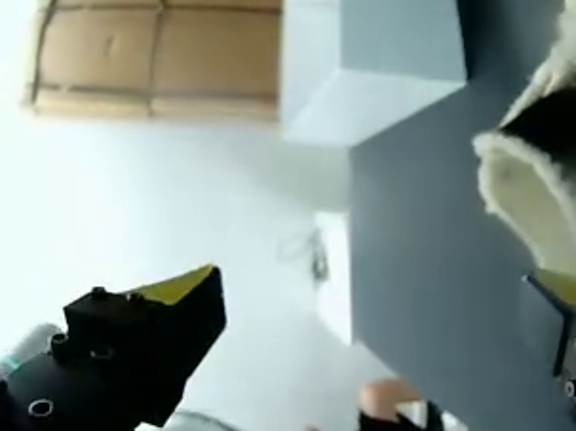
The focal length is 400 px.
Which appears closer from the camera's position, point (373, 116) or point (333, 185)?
point (373, 116)

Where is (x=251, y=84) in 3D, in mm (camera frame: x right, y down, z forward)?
(-141, -469, 1419)

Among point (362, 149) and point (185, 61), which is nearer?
point (362, 149)

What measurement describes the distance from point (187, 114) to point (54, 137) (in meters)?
0.601

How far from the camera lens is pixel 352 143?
2.312 feet

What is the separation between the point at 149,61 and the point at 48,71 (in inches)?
17.24

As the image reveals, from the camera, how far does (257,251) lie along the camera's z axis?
1585 millimetres

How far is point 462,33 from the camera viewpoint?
0.371 m

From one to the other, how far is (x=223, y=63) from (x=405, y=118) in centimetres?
105.6

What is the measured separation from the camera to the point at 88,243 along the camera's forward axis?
4.846 ft

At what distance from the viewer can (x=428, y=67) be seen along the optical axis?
0.369m

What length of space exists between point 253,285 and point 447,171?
49.36 inches

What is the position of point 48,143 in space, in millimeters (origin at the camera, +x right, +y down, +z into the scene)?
(-998, -231, 1433)

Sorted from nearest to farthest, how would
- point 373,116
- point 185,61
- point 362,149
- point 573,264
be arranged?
point 573,264
point 373,116
point 362,149
point 185,61

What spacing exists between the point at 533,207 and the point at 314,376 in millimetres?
1621

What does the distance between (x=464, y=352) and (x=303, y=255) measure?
122.1 centimetres

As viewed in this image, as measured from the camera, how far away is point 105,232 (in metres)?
1.488

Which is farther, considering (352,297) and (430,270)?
(352,297)

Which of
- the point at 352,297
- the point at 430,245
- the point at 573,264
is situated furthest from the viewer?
the point at 352,297

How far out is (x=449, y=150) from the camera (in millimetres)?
419

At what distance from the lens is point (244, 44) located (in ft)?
4.604

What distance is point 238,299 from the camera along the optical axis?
1584 mm

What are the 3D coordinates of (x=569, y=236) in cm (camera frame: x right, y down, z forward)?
(16.6, 2.0, 20.1)
